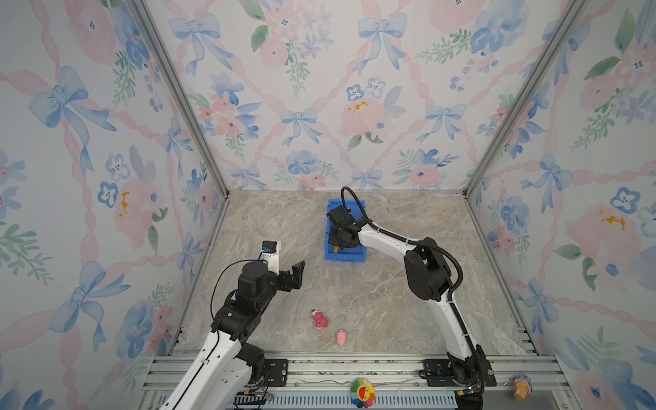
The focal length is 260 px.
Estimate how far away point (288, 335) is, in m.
0.827
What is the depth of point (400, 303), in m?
0.891
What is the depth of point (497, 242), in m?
1.053
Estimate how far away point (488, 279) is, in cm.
95.1
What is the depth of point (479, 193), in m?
1.182
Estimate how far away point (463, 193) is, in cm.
124.5
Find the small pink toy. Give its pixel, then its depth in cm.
(341, 337), 80.5 cm
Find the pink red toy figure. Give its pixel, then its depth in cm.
(321, 322), 81.9 cm
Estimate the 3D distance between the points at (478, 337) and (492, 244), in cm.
44.0
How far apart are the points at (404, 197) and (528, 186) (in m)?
0.467
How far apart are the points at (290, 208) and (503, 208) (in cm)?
88.8
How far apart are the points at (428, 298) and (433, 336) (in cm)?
31.7
